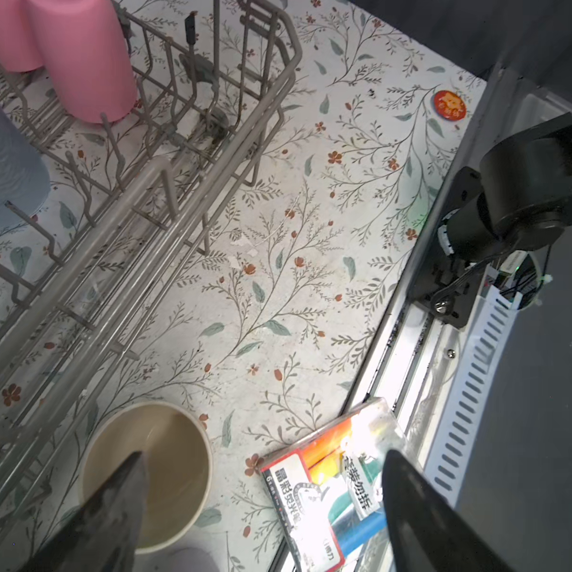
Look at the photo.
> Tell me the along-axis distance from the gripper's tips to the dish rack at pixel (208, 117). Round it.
Approx. 0.33 metres
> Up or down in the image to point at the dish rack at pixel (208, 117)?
Up
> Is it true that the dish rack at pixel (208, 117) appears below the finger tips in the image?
No
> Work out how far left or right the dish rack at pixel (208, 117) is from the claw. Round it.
0.06 metres left
